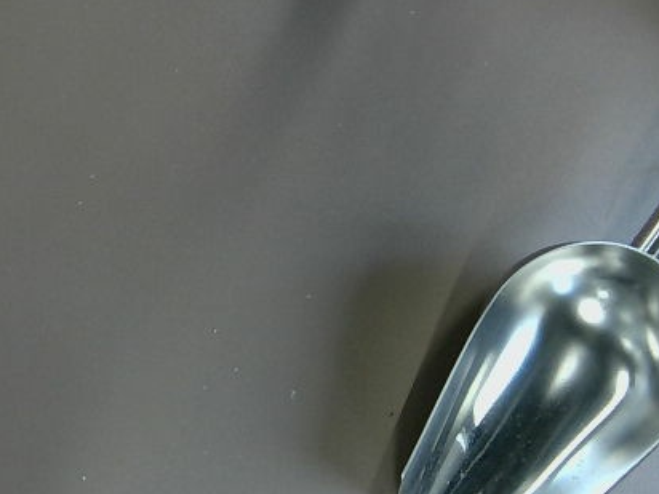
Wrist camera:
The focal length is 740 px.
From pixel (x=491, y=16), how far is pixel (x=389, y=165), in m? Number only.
0.089
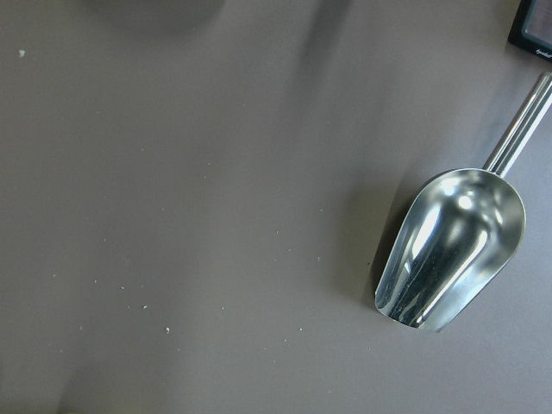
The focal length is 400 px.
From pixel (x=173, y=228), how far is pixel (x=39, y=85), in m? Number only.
0.160
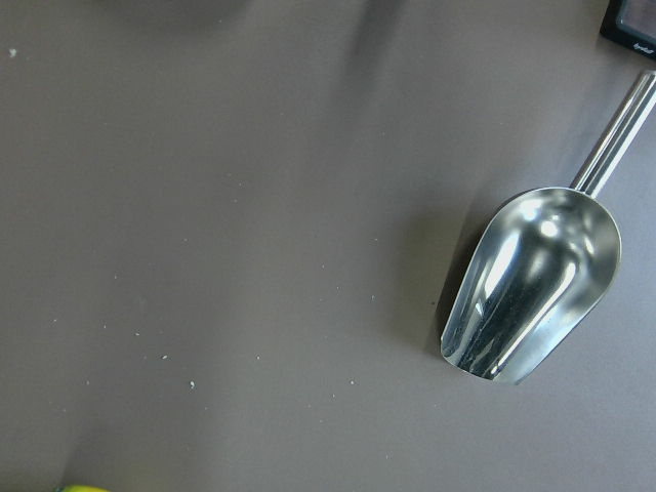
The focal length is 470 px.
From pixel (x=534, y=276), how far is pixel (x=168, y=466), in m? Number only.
0.293
